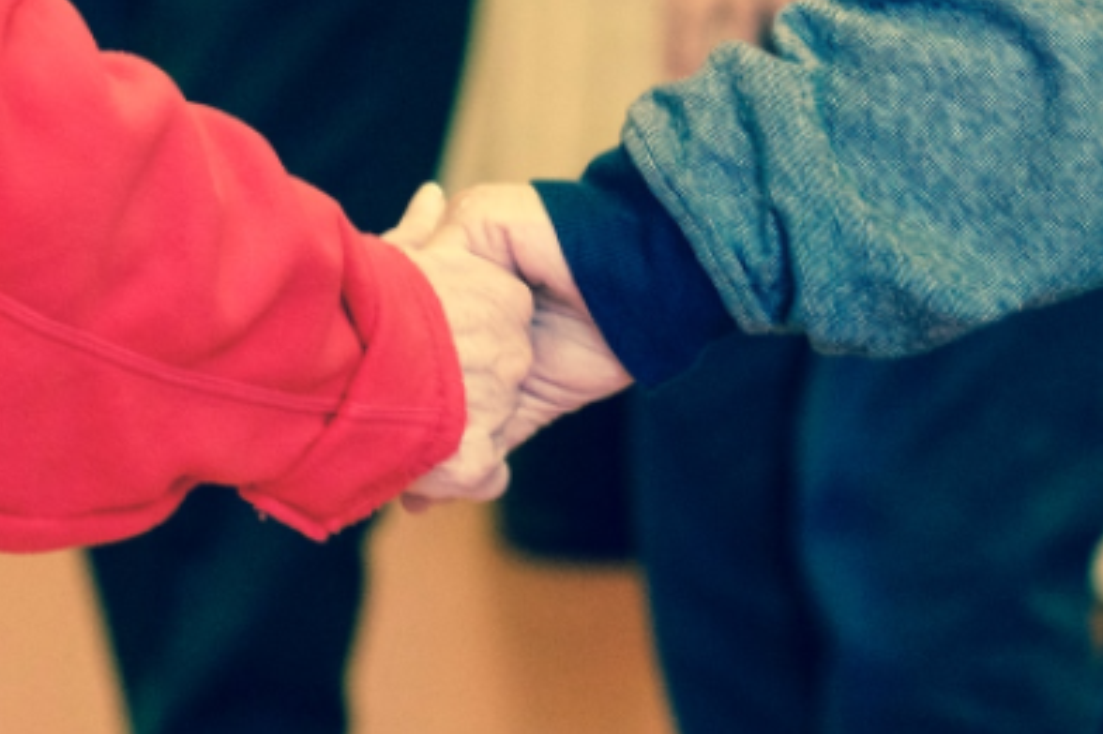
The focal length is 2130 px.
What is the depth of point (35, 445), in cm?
71.8
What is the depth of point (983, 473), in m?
0.998
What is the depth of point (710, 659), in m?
1.123
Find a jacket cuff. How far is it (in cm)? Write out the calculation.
Pixel: (378, 403)
Endpoints: (324, 538), (423, 274)
Size in the image = sqrt((423 - 324)^2 + (538 - 274)^2) = 282 px
Real size: about 10.3 cm
Distance from the camera = focal length * real size / size in the image = 2130 * 10.3 / 282 = 77.8 cm
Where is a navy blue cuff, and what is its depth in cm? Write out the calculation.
Pixel: (637, 271)
Endpoints: (586, 170), (690, 367)
Size in the image = sqrt((690 - 586)^2 + (367 - 170)^2) = 223 px
Real size: about 8.2 cm
Distance from the camera = focal length * real size / size in the image = 2130 * 8.2 / 223 = 78.3 cm
